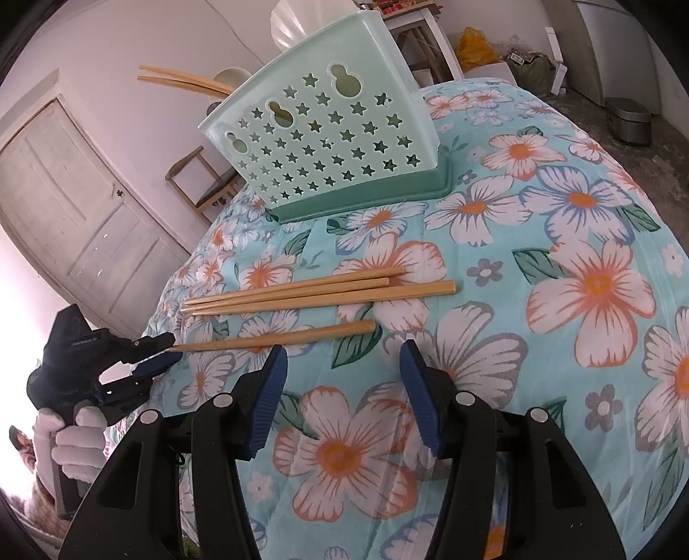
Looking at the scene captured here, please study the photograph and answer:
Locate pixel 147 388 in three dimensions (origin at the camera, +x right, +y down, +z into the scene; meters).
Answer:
(-0.201, 0.107, 0.206)

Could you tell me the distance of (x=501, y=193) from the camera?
0.137 metres

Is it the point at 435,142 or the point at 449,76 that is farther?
the point at 449,76

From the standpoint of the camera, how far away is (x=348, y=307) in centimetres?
14.8

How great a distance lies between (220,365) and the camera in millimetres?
167

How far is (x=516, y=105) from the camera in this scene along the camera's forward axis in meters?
0.189

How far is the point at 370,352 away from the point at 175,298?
279 millimetres

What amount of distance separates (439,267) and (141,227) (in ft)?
6.448

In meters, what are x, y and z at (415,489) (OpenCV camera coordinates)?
(0.027, 0.075, 0.073)

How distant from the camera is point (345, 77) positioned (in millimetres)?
126

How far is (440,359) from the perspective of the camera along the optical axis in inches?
4.09

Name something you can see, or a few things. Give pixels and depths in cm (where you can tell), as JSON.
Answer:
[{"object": "lone chopstick", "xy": [276, 338]}, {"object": "mint holder", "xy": [327, 142], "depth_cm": 17.7}, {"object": "floral cloth", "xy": [581, 302]}]

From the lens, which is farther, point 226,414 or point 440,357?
point 440,357

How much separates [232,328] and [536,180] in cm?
23.8

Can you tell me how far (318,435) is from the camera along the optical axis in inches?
4.25

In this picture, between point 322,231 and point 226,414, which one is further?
point 322,231

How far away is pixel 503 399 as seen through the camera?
0.260ft

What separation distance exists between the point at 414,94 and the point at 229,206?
0.361 m
